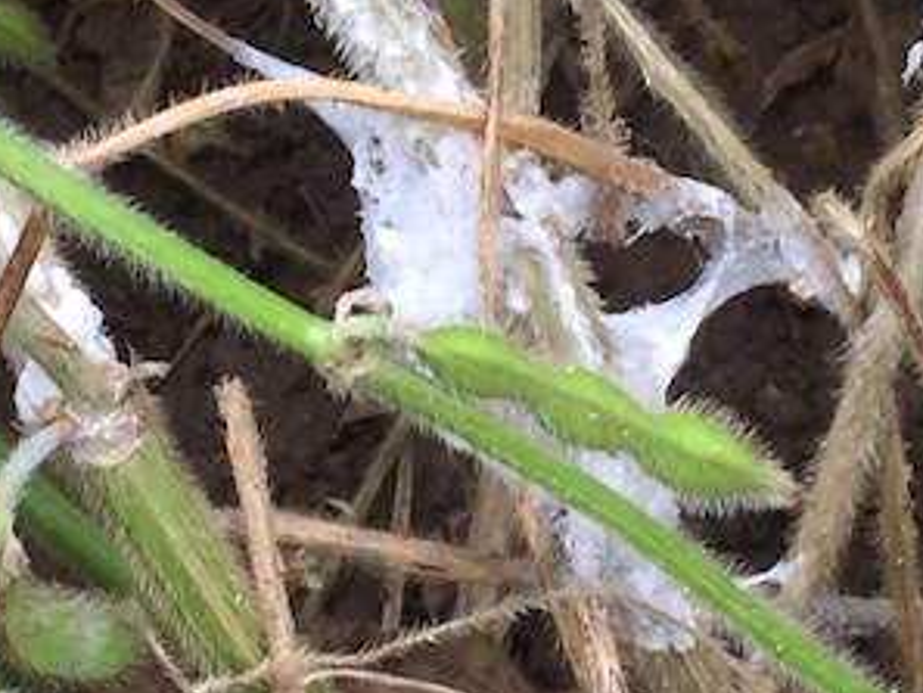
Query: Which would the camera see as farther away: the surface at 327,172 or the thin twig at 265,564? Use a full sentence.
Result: Looking at the surface at 327,172 and the thin twig at 265,564, the one further back is the surface at 327,172.
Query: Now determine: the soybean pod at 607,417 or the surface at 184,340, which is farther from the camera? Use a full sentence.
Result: Of the soybean pod at 607,417 and the surface at 184,340, the more distant from the viewpoint is the surface at 184,340.
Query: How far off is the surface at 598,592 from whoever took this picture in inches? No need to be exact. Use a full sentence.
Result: The camera depth at the surface at 598,592 is 16 inches.
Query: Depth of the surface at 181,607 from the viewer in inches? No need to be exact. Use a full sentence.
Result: The estimated depth of the surface at 181,607 from the camera is 16 inches.
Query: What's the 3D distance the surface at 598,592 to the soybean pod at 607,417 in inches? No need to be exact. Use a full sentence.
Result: The real-world distance between the surface at 598,592 and the soybean pod at 607,417 is approximately 2 inches.
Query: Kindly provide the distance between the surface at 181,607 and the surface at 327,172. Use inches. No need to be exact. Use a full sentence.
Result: From the surface at 181,607 to the surface at 327,172 it is 4 inches.
